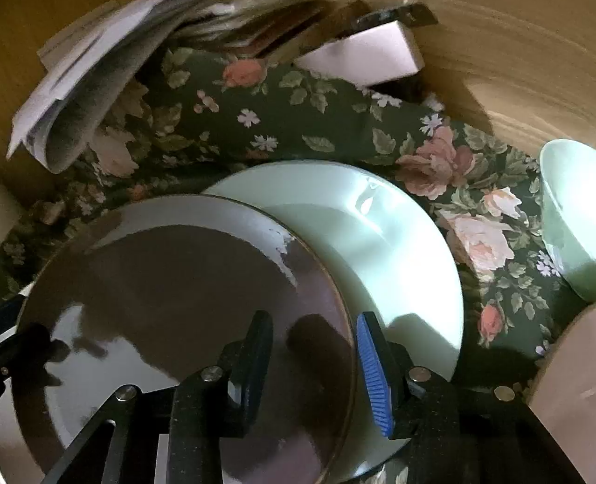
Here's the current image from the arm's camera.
Query: Depth-wise, the spot at (160, 405) or the spot at (508, 98): which comes first?
Result: The spot at (160, 405)
Query: Depth-wise, the spot at (551, 173) or the spot at (423, 402): which comes first?
Result: The spot at (423, 402)
Query: Depth-wise, the spot at (541, 232) or the spot at (306, 373): which comes first?
Result: The spot at (306, 373)
Query: What's the distance to the spot at (531, 396) from the camera position? (in centimetres)
Result: 9.8 cm
